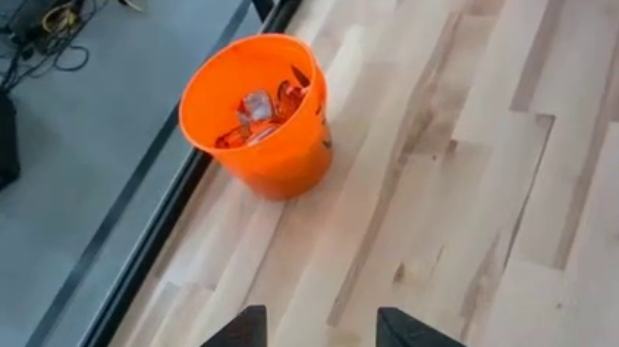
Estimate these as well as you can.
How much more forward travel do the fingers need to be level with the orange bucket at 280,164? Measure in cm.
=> That'd be 36.7 centimetres.
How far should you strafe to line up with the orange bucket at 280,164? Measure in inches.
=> Probably 0.4 inches left.
